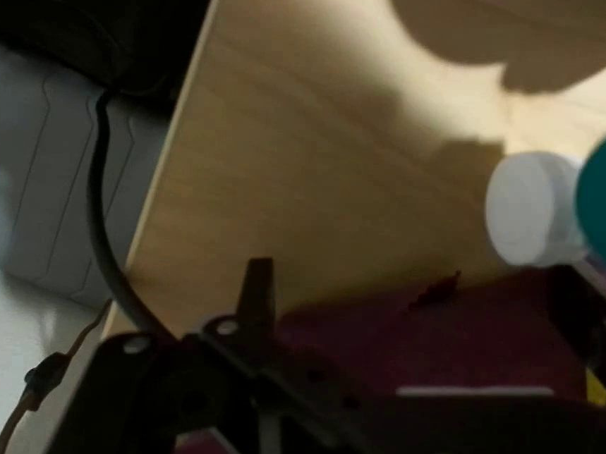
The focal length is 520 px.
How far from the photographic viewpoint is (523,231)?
128mm

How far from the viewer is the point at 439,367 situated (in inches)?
6.10

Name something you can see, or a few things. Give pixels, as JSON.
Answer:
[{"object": "black cable", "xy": [101, 218]}]

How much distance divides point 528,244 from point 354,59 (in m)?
0.066

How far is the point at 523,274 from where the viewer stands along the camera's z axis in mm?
158

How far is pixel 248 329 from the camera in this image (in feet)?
0.380

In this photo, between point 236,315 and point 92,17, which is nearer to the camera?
point 236,315

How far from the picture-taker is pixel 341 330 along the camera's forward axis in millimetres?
163

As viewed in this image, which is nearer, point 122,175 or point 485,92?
point 485,92

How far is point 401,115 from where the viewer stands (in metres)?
0.142

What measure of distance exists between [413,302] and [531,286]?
1.44 inches

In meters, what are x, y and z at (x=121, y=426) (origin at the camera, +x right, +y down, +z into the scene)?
(-0.030, 0.033, 0.086)

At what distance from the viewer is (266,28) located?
13.6 centimetres

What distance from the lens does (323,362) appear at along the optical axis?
96 mm

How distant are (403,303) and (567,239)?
0.182 ft

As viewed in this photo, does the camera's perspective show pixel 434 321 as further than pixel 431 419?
Yes

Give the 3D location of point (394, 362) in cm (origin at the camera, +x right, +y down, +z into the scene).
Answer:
(2.8, 4.1, 15.7)

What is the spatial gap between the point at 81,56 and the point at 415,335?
2.161 feet
